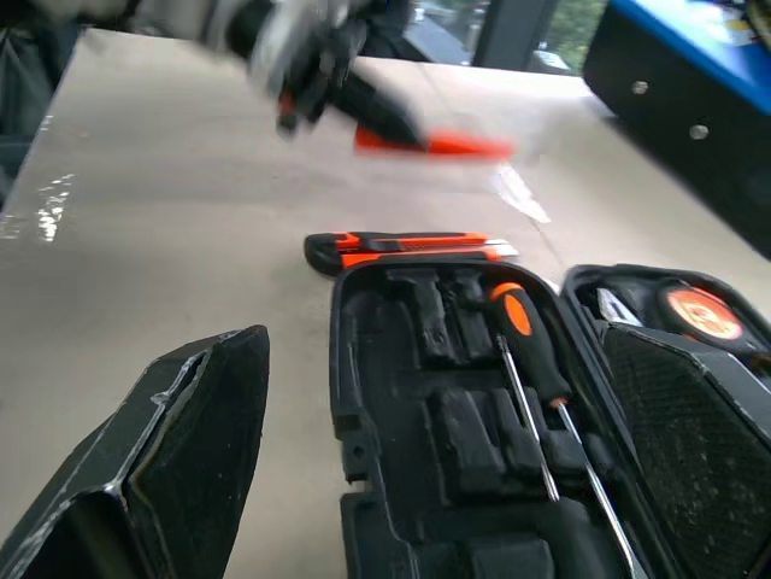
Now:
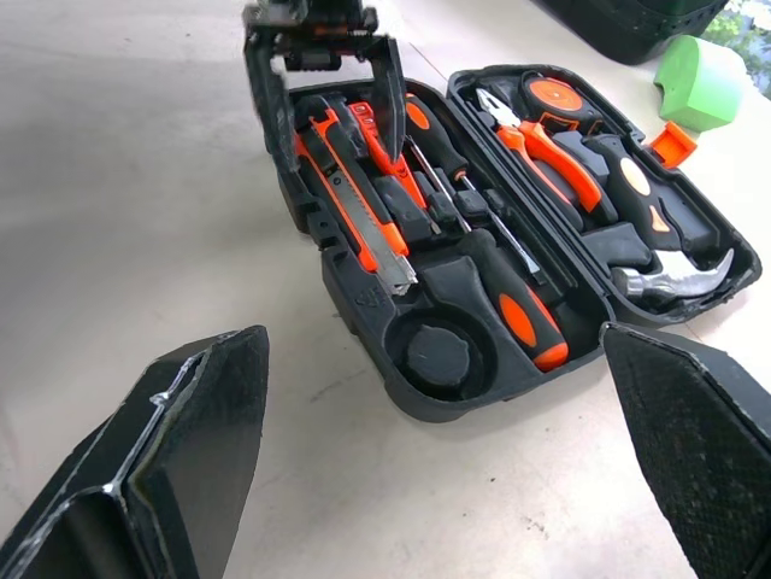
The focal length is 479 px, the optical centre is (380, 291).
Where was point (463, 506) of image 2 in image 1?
out of view
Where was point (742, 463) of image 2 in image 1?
on the gripper
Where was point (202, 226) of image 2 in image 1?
hidden
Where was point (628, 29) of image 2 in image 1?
out of view
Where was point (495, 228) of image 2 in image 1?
[593, 497]
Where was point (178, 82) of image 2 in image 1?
[268, 228]
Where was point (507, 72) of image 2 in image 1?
[642, 274]
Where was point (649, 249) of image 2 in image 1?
out of view
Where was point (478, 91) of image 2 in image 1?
[601, 291]
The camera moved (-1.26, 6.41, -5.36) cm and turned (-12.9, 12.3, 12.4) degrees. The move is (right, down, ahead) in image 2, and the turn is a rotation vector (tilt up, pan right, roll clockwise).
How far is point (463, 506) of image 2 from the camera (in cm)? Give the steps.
In image 1: out of view, so can't triangulate
Depth ~ 22.0 cm
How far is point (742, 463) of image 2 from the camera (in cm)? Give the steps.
In image 1: it moves with the camera, so can't triangulate
Depth ~ 6.1 cm
